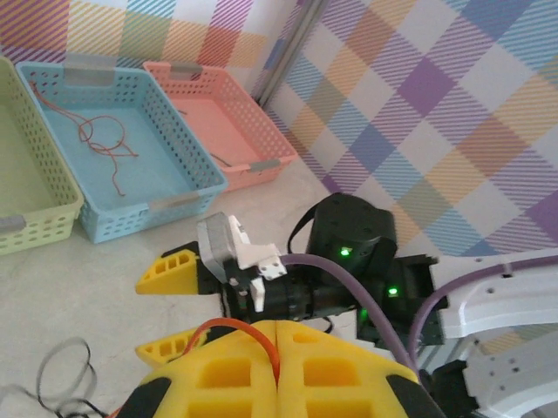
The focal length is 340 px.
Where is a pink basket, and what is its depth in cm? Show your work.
Pixel: (242, 139)
Endpoints: (189, 63), (267, 180)
Span in pixels = sqrt((267 - 189)^2 + (180 - 63)^2) = 141 px
Actual span ≈ 30.1 cm
Depth = focal length * actual span / span in pixels = 340 * 30.1 / 141 = 72.6 cm
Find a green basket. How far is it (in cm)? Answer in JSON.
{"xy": [41, 199], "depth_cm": 46.1}
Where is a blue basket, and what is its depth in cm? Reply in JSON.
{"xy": [171, 183], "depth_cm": 59.2}
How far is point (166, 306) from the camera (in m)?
0.457
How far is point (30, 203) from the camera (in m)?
0.451
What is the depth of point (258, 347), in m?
0.076
